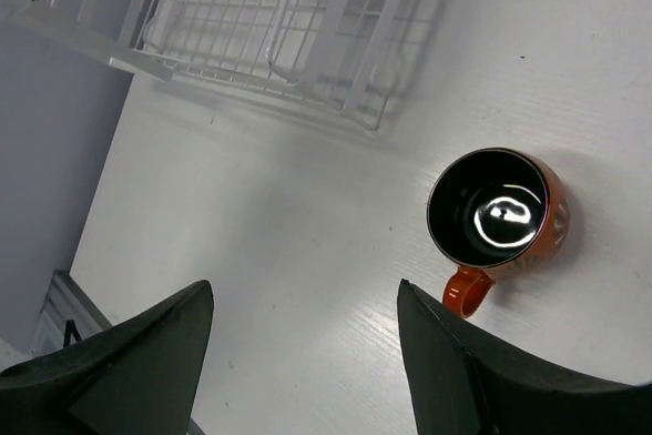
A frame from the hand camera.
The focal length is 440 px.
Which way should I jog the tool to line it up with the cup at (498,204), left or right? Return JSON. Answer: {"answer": "right"}
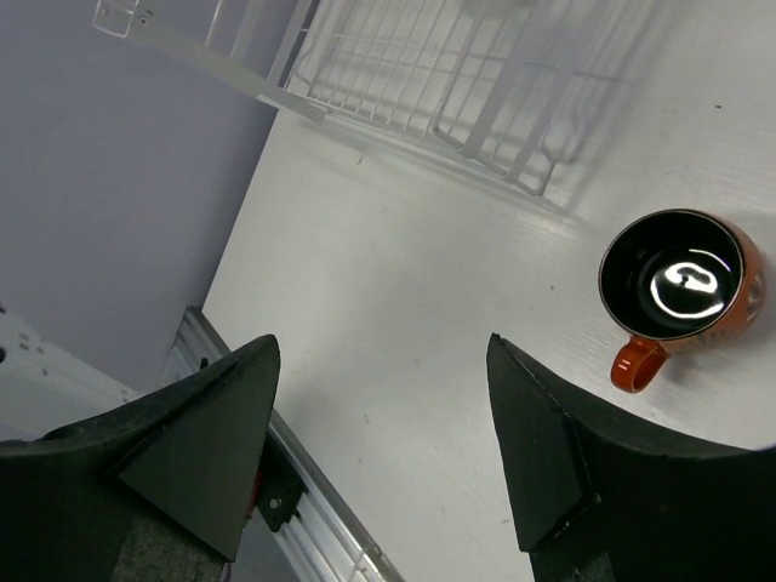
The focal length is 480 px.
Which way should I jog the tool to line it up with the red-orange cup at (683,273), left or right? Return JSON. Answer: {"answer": "right"}
